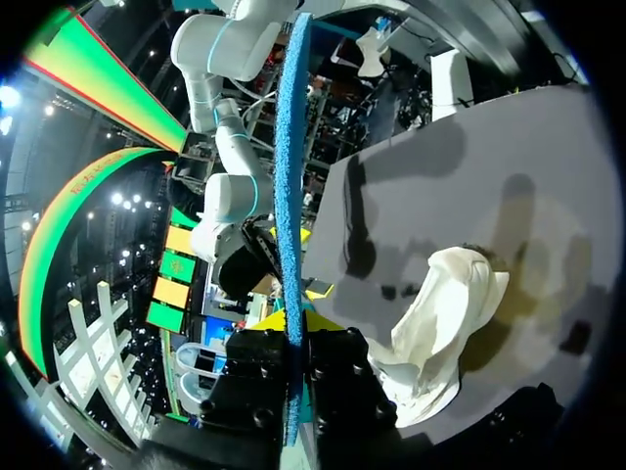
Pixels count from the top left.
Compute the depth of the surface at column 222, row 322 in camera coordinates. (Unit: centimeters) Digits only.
611.6

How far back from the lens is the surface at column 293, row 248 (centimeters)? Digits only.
7.1

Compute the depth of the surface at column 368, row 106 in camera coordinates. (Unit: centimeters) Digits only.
245.7

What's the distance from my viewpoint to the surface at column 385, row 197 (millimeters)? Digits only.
494

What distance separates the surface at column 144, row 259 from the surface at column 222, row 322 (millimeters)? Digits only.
3518

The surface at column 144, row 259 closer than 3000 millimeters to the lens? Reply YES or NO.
NO.

